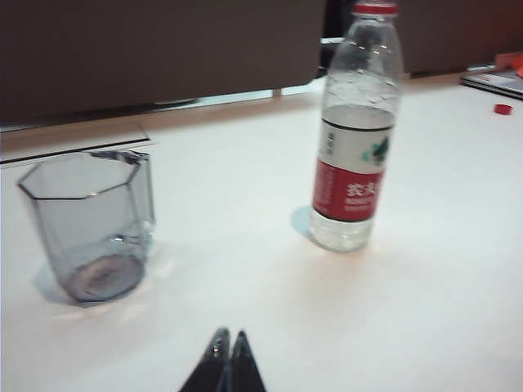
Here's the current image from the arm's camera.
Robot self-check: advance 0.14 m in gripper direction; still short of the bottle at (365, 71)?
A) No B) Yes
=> B) Yes
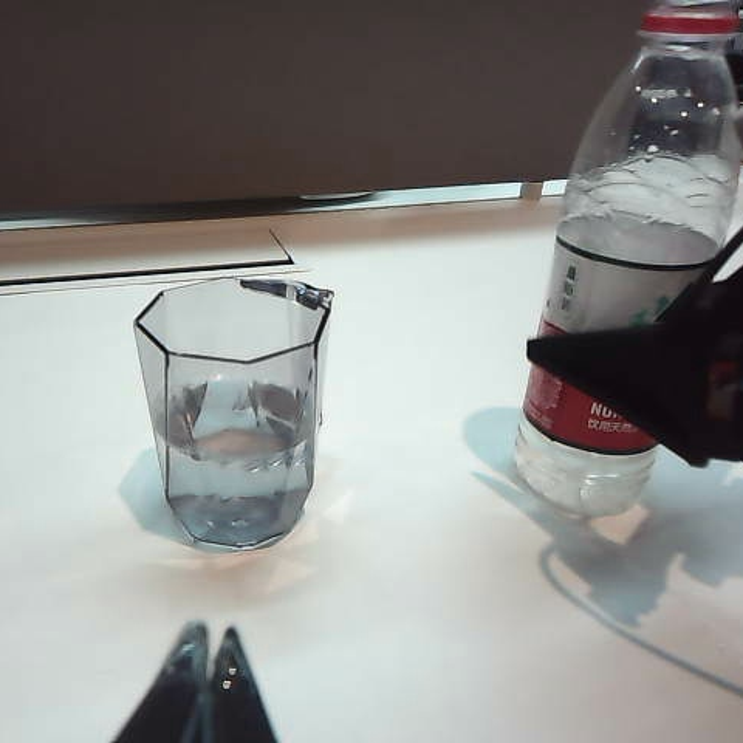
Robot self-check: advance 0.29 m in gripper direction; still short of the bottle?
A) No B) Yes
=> A) No
